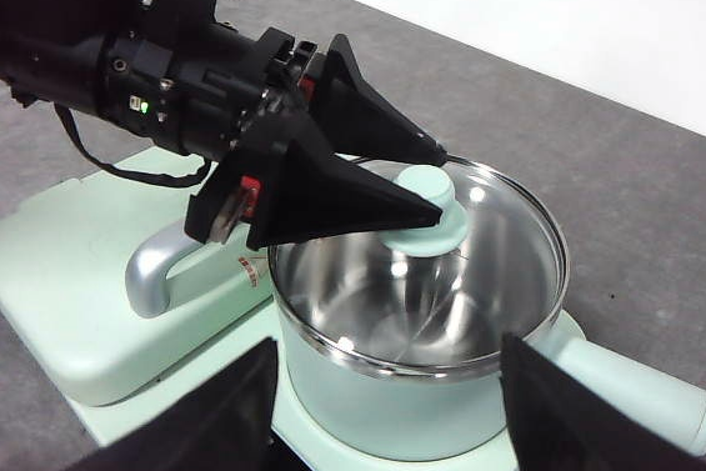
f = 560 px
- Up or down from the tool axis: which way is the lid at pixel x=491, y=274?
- The gripper should go down.
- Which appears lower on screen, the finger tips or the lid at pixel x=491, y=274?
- The finger tips are lower in the frame.
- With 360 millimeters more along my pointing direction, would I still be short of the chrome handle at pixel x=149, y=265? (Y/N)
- N
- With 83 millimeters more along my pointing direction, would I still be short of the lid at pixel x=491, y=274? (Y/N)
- Y
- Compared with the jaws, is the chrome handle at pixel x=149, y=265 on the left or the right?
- For the chrome handle at pixel x=149, y=265, it's left.
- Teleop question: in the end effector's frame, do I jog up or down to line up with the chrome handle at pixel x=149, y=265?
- It's down.
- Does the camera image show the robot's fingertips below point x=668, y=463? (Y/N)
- N.
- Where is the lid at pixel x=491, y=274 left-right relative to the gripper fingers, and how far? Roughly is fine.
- That's 59 millimeters right.
